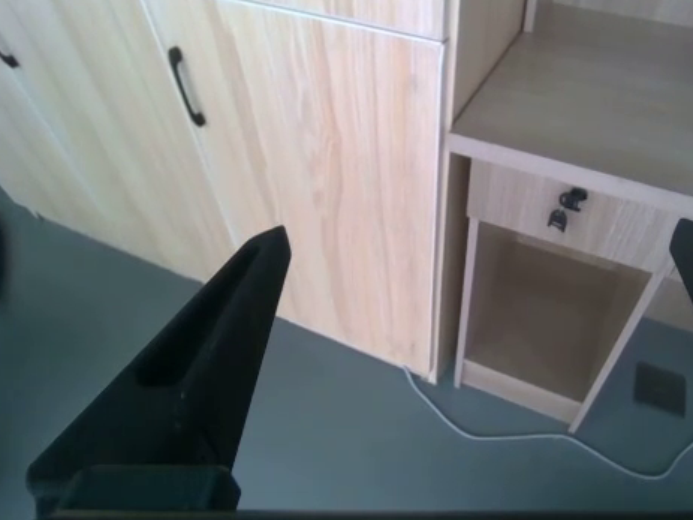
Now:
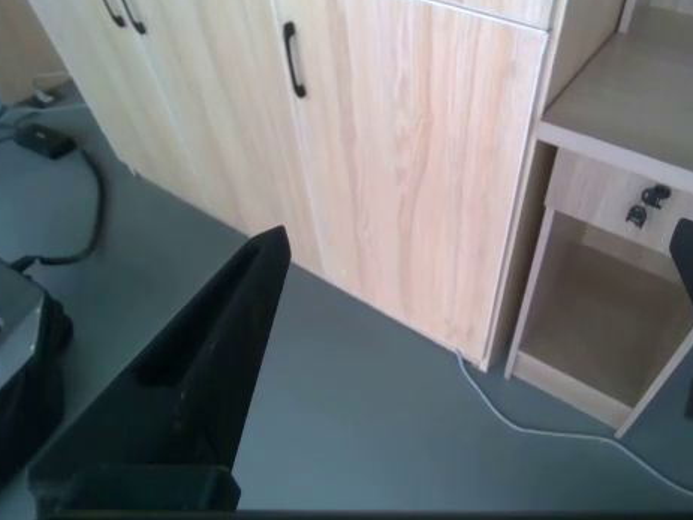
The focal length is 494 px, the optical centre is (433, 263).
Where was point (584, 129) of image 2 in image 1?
[494, 138]
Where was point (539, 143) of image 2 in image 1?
[452, 155]
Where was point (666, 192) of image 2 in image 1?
[583, 195]
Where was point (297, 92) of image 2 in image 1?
[195, 120]
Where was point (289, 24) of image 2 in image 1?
[174, 50]
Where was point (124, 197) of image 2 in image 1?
[27, 242]
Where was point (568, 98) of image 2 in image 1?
[476, 105]
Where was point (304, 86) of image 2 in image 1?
[202, 113]
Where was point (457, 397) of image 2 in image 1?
[408, 414]
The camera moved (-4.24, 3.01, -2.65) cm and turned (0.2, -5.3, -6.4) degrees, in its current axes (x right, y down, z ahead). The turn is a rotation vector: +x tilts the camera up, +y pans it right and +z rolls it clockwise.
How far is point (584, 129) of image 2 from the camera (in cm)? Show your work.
In image 1: (494, 138)
Lens distortion: small
With the camera's turn undone = (494, 138) rotated by (-0.2, 5.3, 6.4) degrees = (555, 148)
Parallax in x = 555 - 584 = -29 px
Pixels from centre = 555 - 433 = 122 px
Depth = (focal length * move right - pixels from centre * move ahead) / parallax = (494 * (-4.24) - 122 * (-2.65)) / (-29) = (-2094.56 - (-323.3)) / (-29) = -1771.26 / (-29) = 61.1 cm
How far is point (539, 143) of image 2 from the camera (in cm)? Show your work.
In image 1: (452, 155)
Lens distortion: small
With the camera's turn undone = (452, 155) rotated by (-0.2, 5.3, 6.4) degrees = (510, 161)
Parallax in x = 510 - 539 = -29 px
Pixels from centre = 510 - 433 = 77 px
Depth = (focal length * move right - pixels from centre * move ahead) / parallax = (494 * (-4.24) - 77 * (-2.65)) / (-29) = (-2094.56 - (-204.05)) / (-29) = -1890.51 / (-29) = 65.2 cm
